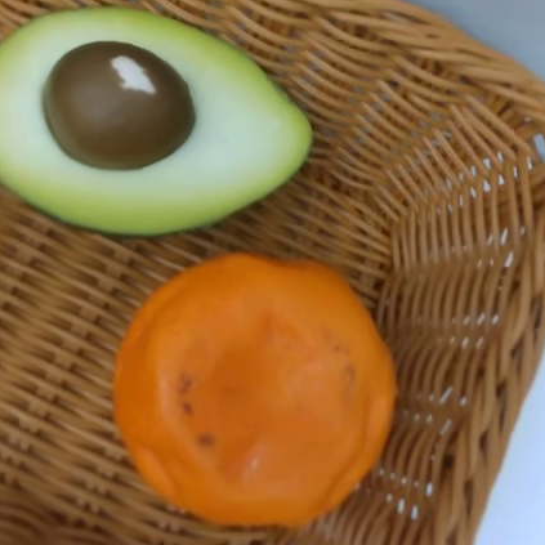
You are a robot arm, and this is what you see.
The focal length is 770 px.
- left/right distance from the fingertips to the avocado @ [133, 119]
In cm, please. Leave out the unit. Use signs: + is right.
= -4
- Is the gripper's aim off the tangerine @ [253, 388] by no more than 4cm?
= Yes
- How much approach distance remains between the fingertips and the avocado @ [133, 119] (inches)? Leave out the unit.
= 4
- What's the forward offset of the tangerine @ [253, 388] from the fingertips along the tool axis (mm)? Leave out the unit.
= 62
